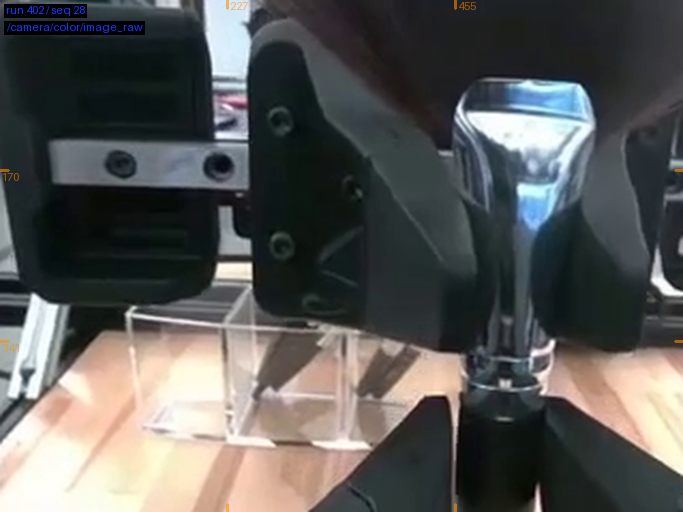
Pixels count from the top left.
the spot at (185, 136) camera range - 14.6 cm
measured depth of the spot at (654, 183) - 14.6 cm
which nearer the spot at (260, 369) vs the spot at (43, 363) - The spot at (260, 369)
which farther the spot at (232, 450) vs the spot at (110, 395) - The spot at (110, 395)
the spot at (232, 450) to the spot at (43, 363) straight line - 15.4 cm
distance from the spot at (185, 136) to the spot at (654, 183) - 9.9 cm
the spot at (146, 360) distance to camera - 41.9 cm
